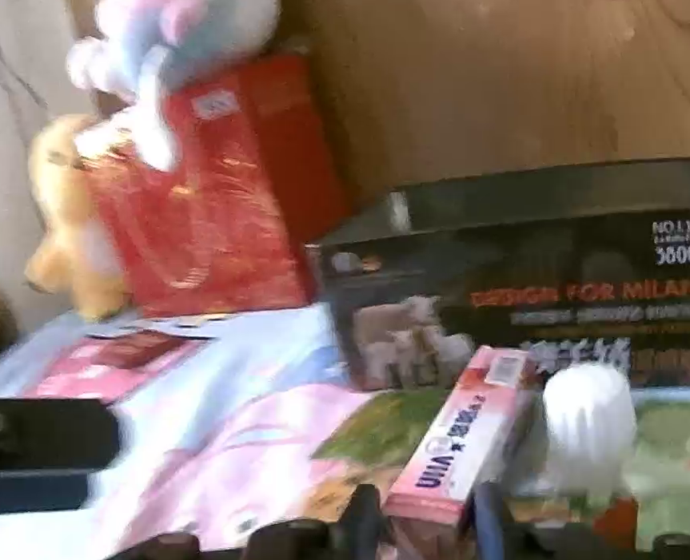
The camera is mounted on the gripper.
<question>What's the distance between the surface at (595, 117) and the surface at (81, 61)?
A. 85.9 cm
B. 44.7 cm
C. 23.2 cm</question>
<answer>B</answer>
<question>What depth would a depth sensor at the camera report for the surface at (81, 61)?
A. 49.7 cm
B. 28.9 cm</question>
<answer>A</answer>
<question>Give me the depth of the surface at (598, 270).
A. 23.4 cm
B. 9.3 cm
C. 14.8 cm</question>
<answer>A</answer>
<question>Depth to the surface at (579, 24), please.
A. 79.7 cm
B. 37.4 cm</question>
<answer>B</answer>
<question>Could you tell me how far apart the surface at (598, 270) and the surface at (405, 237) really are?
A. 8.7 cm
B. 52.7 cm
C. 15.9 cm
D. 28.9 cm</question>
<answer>A</answer>
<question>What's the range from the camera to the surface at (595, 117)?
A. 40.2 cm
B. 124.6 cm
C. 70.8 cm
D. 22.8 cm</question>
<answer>A</answer>
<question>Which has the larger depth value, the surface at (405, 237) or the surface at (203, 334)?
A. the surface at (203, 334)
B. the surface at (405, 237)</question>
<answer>A</answer>
